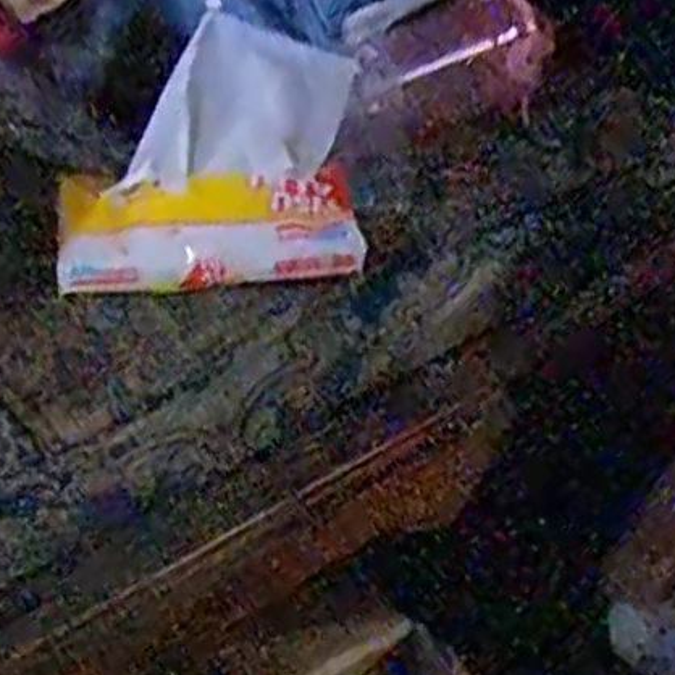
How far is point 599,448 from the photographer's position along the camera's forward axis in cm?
70.7

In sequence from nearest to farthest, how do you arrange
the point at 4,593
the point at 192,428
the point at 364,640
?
the point at 4,593, the point at 192,428, the point at 364,640

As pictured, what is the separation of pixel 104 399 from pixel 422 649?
0.279 metres

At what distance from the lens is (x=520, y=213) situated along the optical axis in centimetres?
72.8

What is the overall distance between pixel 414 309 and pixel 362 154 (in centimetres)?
11.0

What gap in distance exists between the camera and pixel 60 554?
548mm

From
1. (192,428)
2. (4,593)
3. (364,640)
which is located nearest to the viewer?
(4,593)

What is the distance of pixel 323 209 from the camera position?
658mm

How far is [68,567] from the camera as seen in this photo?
54.9 cm

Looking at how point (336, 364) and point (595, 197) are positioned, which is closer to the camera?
point (336, 364)

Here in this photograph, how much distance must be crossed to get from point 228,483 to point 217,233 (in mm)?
147

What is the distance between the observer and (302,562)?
647 mm

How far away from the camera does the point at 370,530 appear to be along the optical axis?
680 millimetres

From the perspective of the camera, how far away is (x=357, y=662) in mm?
697

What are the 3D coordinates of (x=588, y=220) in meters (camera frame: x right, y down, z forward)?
(0.161, -0.074, 0.733)

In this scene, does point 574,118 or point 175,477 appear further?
point 574,118

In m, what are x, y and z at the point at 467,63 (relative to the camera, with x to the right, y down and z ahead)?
(0.086, -0.182, 0.770)

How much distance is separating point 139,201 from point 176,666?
0.270m

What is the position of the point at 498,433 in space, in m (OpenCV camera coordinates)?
(0.100, 0.061, 0.692)

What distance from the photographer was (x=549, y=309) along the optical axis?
27.71 inches

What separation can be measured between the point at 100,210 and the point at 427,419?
229 mm

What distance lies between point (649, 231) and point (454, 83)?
16.2 centimetres

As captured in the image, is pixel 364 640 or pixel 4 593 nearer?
pixel 4 593
